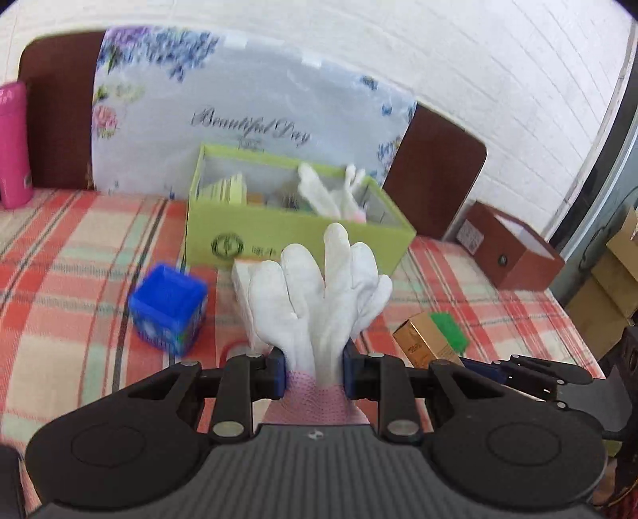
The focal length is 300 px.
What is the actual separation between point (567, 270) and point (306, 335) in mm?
1504

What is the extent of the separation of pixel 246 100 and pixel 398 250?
0.292 m

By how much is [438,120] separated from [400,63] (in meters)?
0.119

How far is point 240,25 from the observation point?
29.1 centimetres

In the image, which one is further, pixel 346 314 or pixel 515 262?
pixel 515 262

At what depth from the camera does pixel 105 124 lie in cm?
30.3

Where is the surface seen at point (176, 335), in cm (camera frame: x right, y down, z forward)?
(-10.7, 5.0, 20.8)

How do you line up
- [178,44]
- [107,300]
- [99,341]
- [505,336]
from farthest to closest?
1. [505,336]
2. [178,44]
3. [107,300]
4. [99,341]

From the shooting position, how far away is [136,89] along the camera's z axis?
28.9 centimetres

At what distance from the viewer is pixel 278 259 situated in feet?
1.139

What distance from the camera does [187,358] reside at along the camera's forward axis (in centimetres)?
24.1

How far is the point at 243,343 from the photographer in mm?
257

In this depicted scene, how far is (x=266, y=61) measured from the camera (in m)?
0.319

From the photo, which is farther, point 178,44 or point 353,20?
point 353,20

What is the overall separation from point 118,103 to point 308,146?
292 mm

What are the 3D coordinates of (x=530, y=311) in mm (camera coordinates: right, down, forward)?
(484, 92, 534)

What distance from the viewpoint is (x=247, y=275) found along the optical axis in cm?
30.3

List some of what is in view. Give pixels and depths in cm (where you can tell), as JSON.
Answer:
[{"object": "gold carton", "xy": [423, 339]}, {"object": "tabletop", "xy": [72, 248], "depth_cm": 26.7}, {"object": "open lime-green box", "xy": [295, 236], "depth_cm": 32.6}, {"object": "pink bottle", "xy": [14, 144]}, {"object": "blue box", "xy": [170, 310], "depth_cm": 21.1}, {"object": "flat white box", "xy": [243, 276]}]
